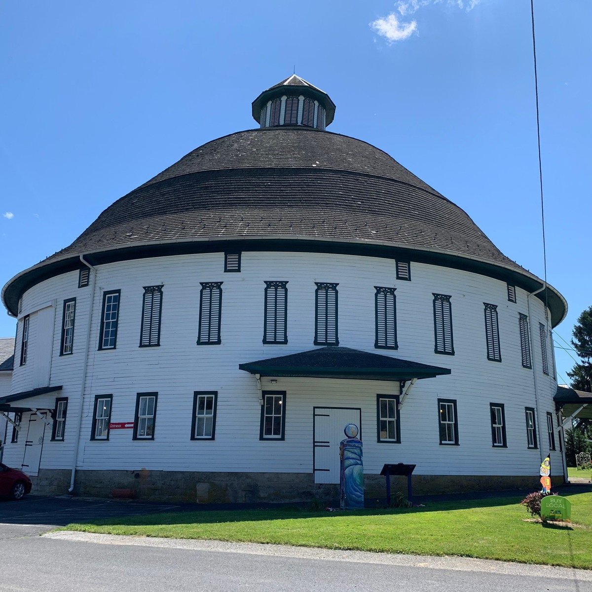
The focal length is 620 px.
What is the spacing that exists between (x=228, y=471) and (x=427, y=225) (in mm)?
11137

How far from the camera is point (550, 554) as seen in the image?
30.8ft

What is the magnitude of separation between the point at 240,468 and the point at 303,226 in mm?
7900

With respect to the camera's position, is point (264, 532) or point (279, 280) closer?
point (264, 532)

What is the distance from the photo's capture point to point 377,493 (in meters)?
18.9

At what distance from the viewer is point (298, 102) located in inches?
1307

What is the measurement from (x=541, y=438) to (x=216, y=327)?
13.0m

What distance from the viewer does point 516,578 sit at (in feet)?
26.8

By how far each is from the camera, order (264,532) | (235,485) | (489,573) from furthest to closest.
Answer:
(235,485)
(264,532)
(489,573)

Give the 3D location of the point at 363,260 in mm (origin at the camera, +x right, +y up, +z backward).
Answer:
(2229, 1168, -20672)

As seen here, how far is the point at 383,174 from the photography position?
24750 millimetres

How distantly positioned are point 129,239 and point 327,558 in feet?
48.7

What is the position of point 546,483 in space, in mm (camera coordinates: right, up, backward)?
(5131, -3840, -12773)

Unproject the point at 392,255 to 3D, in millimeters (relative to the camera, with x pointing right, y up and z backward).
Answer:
(3229, 1363, -20906)

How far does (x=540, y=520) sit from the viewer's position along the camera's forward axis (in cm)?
1261

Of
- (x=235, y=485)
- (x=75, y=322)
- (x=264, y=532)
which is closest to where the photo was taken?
(x=264, y=532)

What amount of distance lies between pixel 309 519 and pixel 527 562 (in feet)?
17.3

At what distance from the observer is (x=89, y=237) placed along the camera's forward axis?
77.7 feet

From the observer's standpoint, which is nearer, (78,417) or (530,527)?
(530,527)

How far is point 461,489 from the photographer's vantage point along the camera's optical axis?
65.9ft

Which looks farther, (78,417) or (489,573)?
(78,417)

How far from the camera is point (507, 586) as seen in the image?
7.73 meters

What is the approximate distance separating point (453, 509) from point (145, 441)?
9.69 meters
